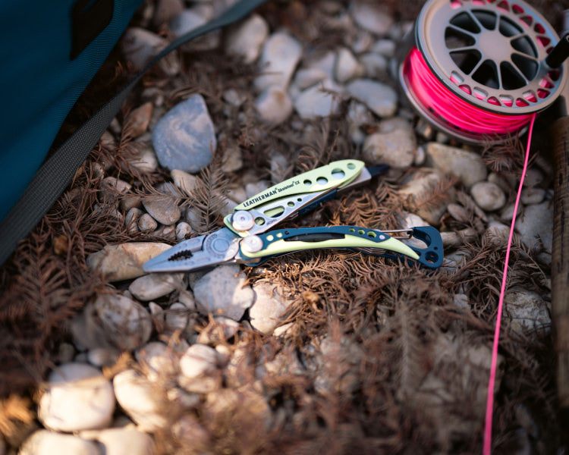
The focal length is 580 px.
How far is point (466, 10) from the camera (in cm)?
32.8
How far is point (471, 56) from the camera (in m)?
0.325
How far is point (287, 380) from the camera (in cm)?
26.0
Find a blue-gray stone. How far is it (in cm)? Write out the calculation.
Pixel: (185, 136)
Edge pixels: (177, 168), (196, 95)
Size in pixels = √((196 - 177)² + (168 - 95)²) = 75 px
Real size ≈ 4.2 cm
Depth = focal length × real size / size in pixels = 580 × 4.2 / 75 = 32.5 cm
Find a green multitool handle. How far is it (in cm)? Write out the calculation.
Pixel: (343, 241)
Edge pixels: (241, 241), (441, 244)
Size in pixels = √((441 - 241)² + (244 - 241)²) = 200 px
Real size ≈ 9.9 cm
Depth = focal length × real size / size in pixels = 580 × 9.9 / 200 = 28.7 cm
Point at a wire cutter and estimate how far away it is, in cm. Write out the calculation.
Pixel: (290, 205)
Edge pixels: (143, 266), (436, 230)
Size in pixels = √((436 - 143)² + (266 - 230)²) = 295 px
Real size ≈ 14.7 cm
Depth = focal length × real size / size in pixels = 580 × 14.7 / 295 = 28.9 cm
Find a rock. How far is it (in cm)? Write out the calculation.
Pixel: (124, 259)
Edge pixels: (89, 268), (169, 247)
Size in pixels = √((169 - 89)² + (268 - 247)²) = 83 px
Real size ≈ 4.0 cm
Depth = focal length × real size / size in pixels = 580 × 4.0 / 83 = 28.0 cm
